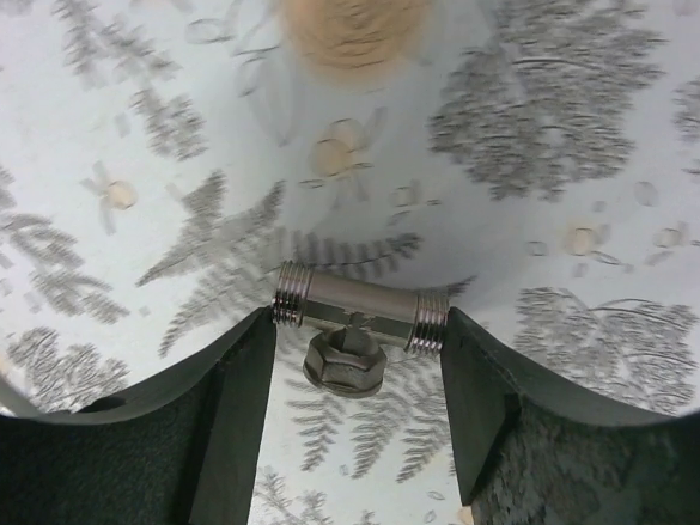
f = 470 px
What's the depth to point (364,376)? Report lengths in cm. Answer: It's about 14.3 cm away.
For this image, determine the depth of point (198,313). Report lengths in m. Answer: Roughly 0.160 m from the viewpoint.
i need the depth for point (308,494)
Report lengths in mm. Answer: About 190 mm.
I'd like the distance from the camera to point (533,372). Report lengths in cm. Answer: Approximately 9.0 cm.
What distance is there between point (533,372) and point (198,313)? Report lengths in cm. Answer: Approximately 11.2 cm.
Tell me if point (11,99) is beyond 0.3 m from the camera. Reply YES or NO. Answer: NO
